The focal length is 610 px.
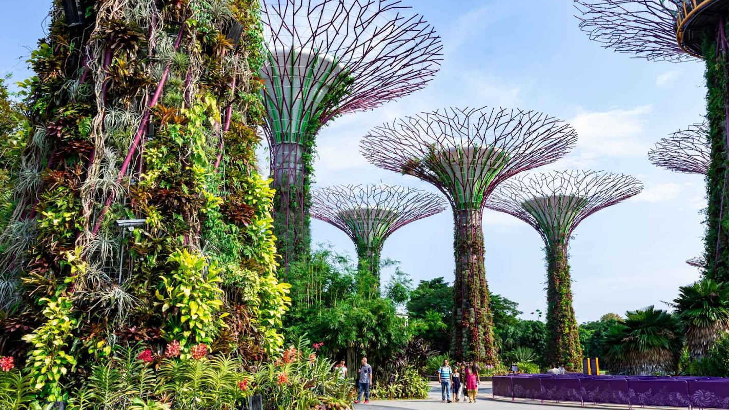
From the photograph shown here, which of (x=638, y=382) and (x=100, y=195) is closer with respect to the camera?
(x=100, y=195)

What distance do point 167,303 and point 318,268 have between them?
1293cm

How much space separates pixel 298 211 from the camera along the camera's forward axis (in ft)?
63.4

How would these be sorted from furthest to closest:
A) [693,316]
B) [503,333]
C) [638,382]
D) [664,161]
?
1. [503,333]
2. [664,161]
3. [693,316]
4. [638,382]

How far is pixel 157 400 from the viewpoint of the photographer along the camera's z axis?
6.09 meters

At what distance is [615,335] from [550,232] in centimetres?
1816

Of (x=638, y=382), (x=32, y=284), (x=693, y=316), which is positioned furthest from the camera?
(x=693, y=316)

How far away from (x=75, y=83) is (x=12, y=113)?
41.7ft

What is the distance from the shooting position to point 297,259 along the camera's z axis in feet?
63.0

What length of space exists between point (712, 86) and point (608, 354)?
9958 mm

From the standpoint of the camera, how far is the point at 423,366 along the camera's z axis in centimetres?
2168

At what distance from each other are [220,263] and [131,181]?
1.40m

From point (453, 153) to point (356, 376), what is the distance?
12155mm

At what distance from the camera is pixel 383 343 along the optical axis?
18957 mm

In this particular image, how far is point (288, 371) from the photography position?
7233 millimetres

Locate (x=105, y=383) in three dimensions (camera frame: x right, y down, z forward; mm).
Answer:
(-2504, 1727, 6009)

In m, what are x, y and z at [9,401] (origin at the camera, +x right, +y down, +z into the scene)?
(-3.29, 1.83, 5.78)

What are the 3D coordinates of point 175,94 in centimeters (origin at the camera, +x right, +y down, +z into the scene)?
(-227, -132, 745)

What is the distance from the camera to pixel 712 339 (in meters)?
16.8

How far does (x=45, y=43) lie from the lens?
25.4 ft

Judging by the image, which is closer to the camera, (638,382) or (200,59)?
(200,59)

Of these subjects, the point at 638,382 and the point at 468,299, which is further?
the point at 468,299

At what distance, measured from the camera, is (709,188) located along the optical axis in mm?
21148
